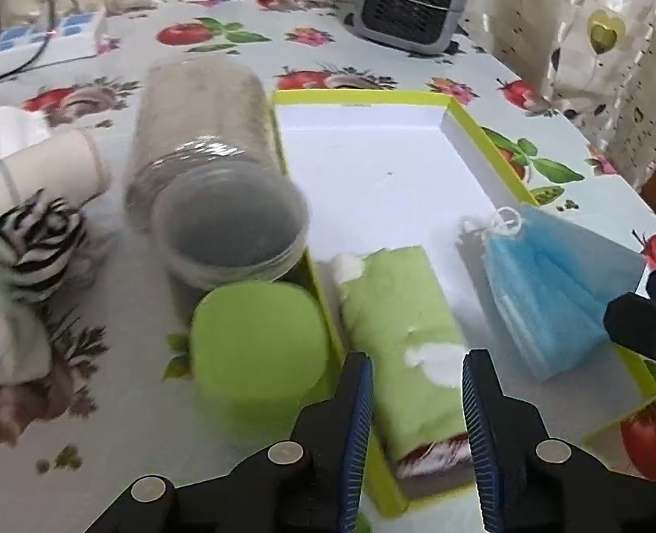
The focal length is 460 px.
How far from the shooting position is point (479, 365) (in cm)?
10.8

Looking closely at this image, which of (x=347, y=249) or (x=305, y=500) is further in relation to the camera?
(x=347, y=249)

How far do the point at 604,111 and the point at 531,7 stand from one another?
43.6cm

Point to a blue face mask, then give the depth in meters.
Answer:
(551, 287), 0.221 meters

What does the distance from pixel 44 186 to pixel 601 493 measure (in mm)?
277

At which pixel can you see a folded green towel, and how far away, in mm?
(403, 336), 192 mm

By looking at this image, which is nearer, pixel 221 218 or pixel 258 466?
pixel 258 466

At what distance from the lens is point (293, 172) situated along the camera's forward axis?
0.302 meters

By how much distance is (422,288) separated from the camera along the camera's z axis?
0.693 feet

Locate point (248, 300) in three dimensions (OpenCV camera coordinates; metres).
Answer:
(-0.029, 0.012, 0.166)

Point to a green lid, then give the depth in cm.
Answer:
(259, 343), 15.6 cm

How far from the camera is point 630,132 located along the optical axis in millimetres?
804

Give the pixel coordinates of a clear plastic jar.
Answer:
[206,181]

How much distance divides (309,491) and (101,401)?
6.21 inches

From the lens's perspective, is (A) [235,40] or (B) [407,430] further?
(A) [235,40]

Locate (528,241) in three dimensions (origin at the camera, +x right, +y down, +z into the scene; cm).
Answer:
(11.4, -1.4, 24.4)

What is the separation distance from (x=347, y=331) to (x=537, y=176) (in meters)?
0.244

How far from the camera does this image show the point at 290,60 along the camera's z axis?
0.423 m

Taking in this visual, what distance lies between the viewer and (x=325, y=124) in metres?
0.337

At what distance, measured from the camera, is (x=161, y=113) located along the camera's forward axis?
0.236 m

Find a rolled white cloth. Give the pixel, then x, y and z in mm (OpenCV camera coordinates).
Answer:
(44,173), at (-166, -49, 222)

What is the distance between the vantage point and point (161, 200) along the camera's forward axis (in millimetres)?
193
